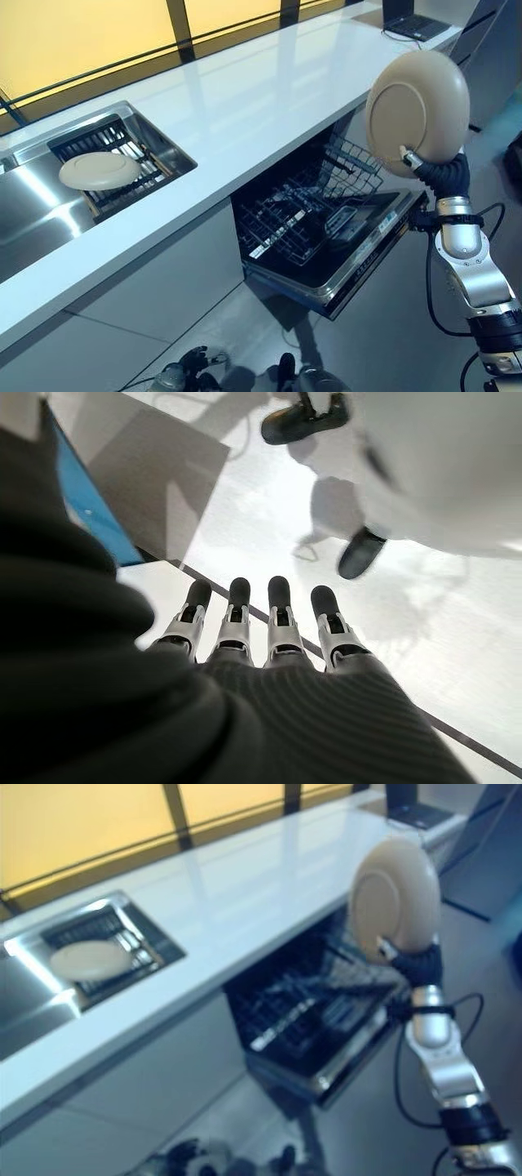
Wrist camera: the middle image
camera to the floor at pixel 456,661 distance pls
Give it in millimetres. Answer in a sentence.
From where the picture was taken, the floor at pixel 456,661 is about 457 mm away.
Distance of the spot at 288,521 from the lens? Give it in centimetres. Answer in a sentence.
From the lens, the spot at 288,521 is about 52.9 cm away.
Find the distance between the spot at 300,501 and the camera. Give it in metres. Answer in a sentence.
The depth of the spot at 300,501 is 0.515 m.
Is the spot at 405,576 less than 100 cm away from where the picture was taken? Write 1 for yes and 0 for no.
1
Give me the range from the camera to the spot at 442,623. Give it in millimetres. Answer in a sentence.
The spot at 442,623 is at a depth of 459 mm.
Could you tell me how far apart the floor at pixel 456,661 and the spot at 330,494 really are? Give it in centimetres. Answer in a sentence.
The estimated distance from the spot at 330,494 to the floor at pixel 456,661 is 40.1 cm.
